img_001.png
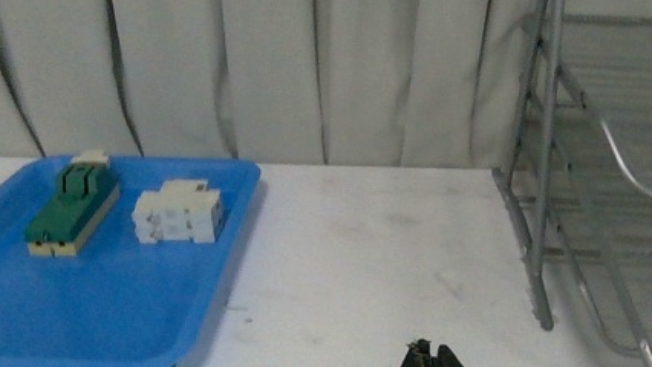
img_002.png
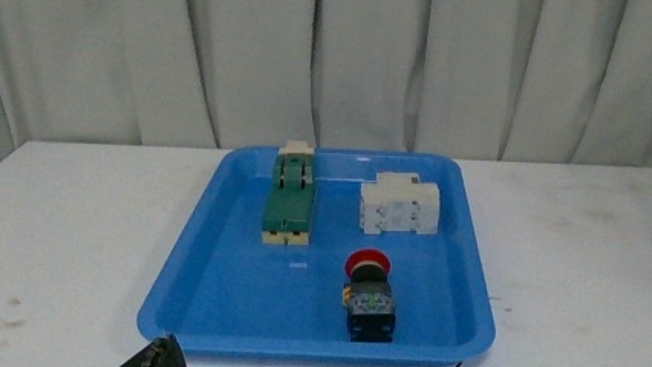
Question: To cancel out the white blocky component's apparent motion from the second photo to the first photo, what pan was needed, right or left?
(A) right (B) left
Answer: B

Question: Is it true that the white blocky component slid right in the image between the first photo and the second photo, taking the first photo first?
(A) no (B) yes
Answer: B

